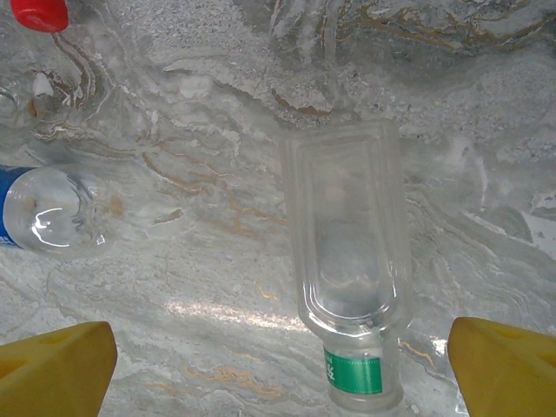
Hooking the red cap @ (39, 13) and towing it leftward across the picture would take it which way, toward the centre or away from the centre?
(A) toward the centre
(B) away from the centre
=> B
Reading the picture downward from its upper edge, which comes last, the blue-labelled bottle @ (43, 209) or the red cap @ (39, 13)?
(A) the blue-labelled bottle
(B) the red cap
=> A
